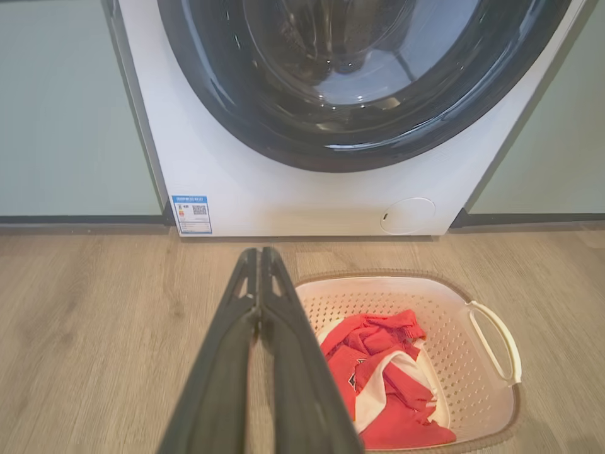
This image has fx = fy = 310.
(1) Camera-to-point (x=404, y=65) range, in centimeters? Reply in plain English.
Solution: The depth is 45 cm.
(2) How far off is point (x=6, y=45) from whoever took this picture, in centimeters? Reply in plain English.
Solution: About 35 cm from the camera.
(3) Which sits closer to the camera, point (x=308, y=17) or point (x=471, y=301), in this frame? Reply in plain English.
Solution: Point (x=308, y=17) is nearer.
